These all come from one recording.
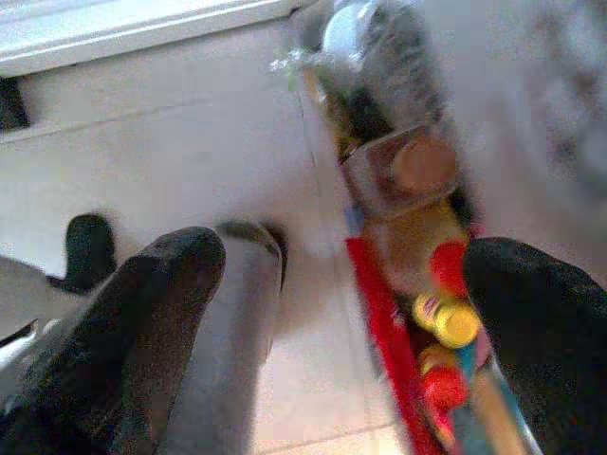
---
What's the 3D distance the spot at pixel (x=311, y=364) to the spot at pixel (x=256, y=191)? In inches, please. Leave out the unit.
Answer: 12
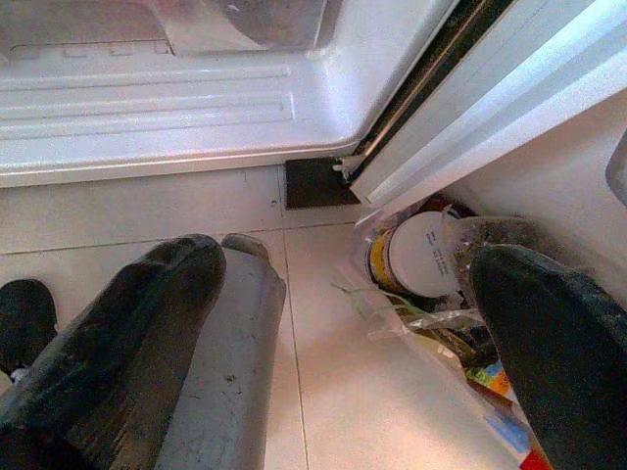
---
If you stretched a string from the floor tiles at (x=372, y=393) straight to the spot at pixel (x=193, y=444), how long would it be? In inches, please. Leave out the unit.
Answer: 21
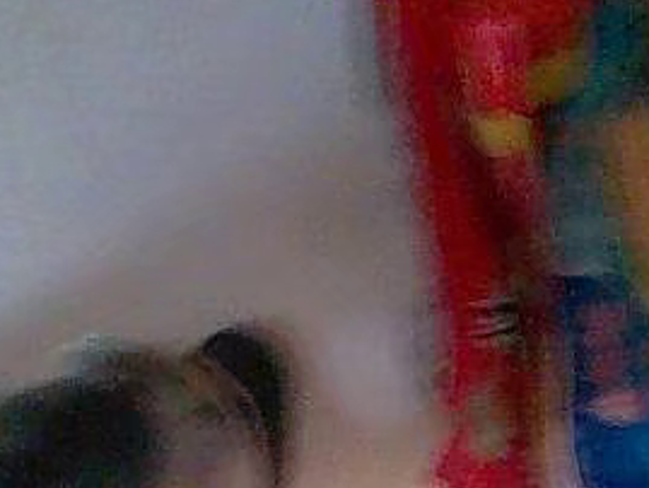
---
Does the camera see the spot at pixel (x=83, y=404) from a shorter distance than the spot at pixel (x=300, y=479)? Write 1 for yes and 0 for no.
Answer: 1
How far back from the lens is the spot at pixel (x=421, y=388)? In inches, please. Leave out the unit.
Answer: 24
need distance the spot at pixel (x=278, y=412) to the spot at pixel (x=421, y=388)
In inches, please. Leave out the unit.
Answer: 4
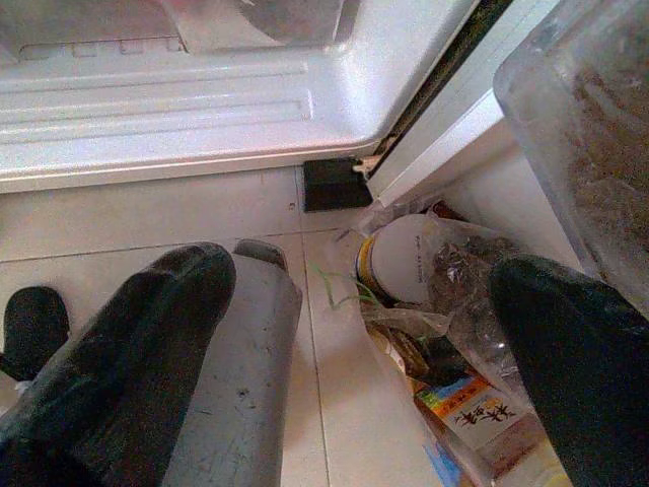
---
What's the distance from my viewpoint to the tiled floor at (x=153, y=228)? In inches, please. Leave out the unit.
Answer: 22
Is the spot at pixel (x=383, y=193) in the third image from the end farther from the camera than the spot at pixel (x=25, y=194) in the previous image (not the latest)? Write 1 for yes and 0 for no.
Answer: 0
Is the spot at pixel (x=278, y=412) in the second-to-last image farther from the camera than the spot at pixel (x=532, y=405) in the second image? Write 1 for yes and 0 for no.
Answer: 1
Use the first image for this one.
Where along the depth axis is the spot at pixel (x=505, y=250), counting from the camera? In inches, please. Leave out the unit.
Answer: 3
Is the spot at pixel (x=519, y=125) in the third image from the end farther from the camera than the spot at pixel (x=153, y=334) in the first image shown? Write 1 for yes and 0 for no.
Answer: 1
